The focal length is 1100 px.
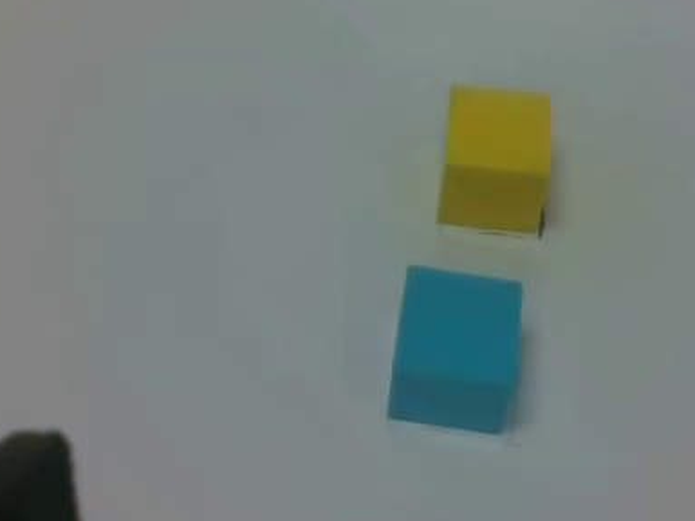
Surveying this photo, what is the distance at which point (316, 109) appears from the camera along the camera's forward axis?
1.535 ft

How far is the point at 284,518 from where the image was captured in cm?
36.5

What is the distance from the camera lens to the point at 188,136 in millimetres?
457

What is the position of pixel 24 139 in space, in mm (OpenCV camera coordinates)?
(-131, -49, 452)

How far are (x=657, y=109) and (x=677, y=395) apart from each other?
141mm

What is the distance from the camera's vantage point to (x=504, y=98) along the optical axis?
0.428 metres

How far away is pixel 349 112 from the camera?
0.468 m

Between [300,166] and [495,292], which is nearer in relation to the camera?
[495,292]

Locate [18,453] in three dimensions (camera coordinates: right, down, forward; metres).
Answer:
(-0.032, 0.019, 0.111)

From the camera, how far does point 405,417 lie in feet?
1.258

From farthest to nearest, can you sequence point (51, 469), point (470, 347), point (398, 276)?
point (398, 276) > point (470, 347) > point (51, 469)

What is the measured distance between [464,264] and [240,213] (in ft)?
0.296

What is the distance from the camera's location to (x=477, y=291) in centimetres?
37.7

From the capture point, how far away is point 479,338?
0.367 metres

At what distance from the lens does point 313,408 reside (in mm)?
387

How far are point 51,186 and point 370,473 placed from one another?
173 millimetres

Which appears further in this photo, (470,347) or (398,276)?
(398,276)

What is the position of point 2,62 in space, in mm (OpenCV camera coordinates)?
(-148, -86, 477)

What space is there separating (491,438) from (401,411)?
0.107ft

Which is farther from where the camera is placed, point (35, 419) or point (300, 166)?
point (300, 166)

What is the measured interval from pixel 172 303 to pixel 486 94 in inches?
5.72

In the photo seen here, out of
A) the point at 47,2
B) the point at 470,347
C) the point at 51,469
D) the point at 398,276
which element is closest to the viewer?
the point at 51,469

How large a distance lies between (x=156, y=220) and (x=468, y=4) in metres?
0.185
